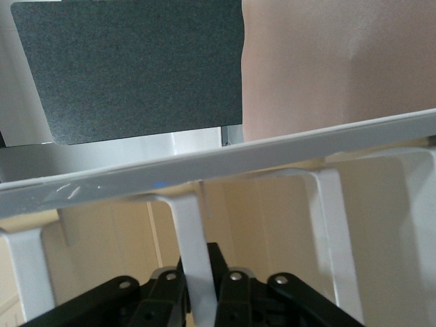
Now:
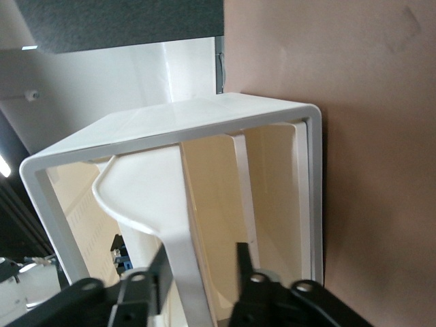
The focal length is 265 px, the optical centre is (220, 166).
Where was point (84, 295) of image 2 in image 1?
on the gripper
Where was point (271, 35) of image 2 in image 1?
[319, 62]
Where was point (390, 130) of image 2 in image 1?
out of view
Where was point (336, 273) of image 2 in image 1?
out of view
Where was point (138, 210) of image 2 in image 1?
out of view
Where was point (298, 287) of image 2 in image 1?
on the gripper
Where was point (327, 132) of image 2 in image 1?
out of view
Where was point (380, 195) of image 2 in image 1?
out of view
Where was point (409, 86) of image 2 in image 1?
out of view
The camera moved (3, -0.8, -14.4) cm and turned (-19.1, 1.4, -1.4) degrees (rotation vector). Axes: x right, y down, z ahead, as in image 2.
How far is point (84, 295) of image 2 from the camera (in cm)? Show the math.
Match in image 1: it moves with the camera, so can't triangulate
Depth ~ 10.5 cm
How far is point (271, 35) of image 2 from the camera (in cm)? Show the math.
Match in image 1: (319, 62)
Lens distortion: small
Corrected for the turn = (319, 62) rotated by (19.1, -1.4, 1.4) degrees = (337, -55)
Parallax in y = -55 - 35 = -90 px
Pixels from centre = -55 - 166 = -221 px
Depth = (focal length * move down - pixels from centre * move ahead) / parallax = (265 * (-0.8) - (-221) * (-14.4)) / (-90) = (-212 - 3182.4) / (-90) = -3394.4 / (-90) = 37.7 cm
